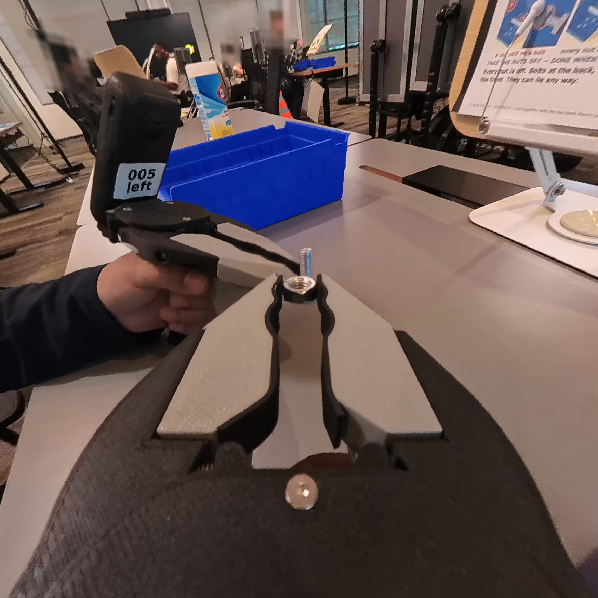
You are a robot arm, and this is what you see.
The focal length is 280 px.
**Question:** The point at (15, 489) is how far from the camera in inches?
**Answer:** 7.9

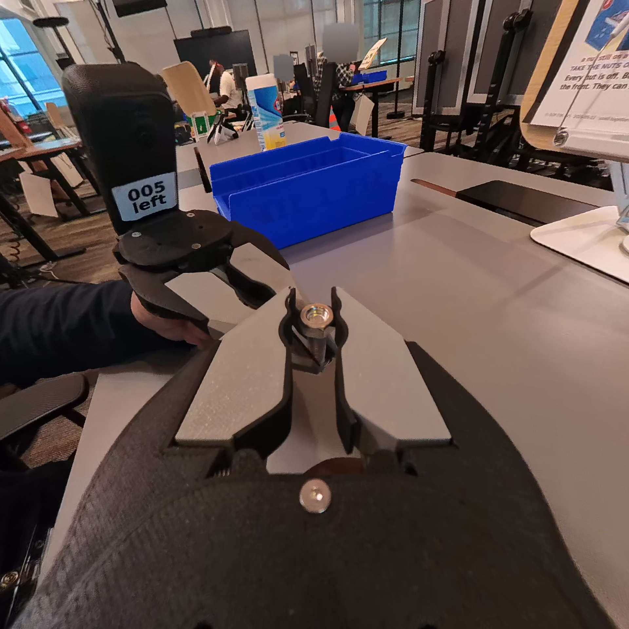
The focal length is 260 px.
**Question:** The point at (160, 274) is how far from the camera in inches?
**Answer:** 6.4

